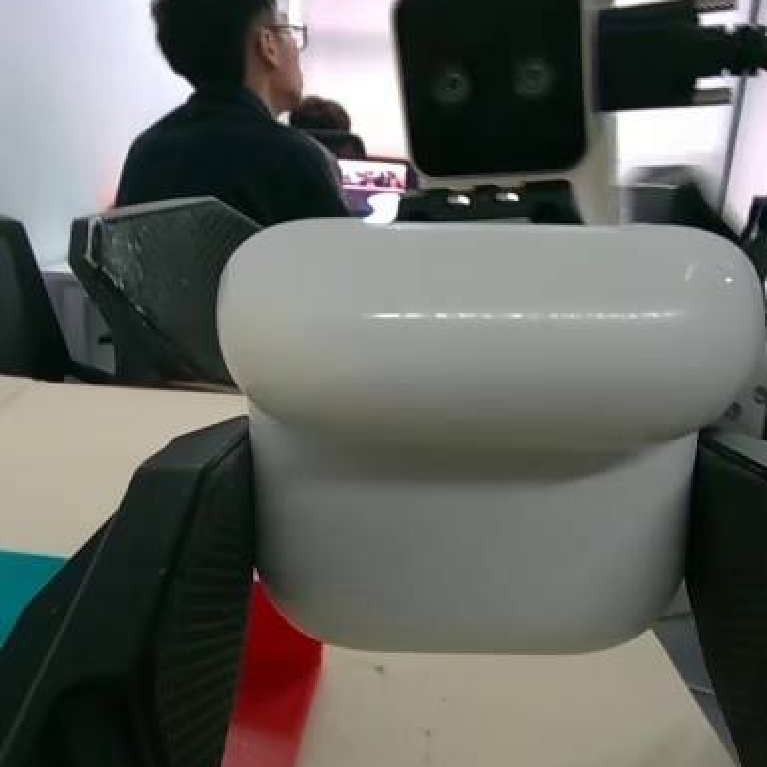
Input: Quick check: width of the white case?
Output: From the image, the width of the white case is estimated at 4.9 cm.
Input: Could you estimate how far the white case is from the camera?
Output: The range from the camera to the white case is 7.8 cm.
